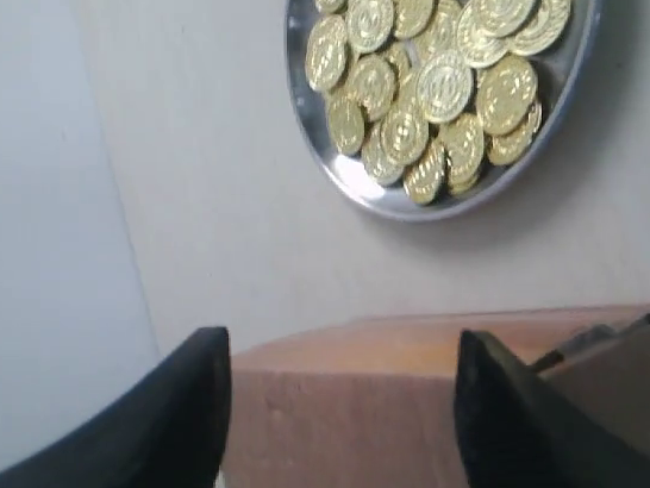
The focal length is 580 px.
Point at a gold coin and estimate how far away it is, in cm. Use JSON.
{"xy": [507, 89], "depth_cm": 25.7}
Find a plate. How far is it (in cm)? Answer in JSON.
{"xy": [557, 66], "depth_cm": 24.3}
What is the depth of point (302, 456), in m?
0.236
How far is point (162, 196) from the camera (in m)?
0.573
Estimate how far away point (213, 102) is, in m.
0.477
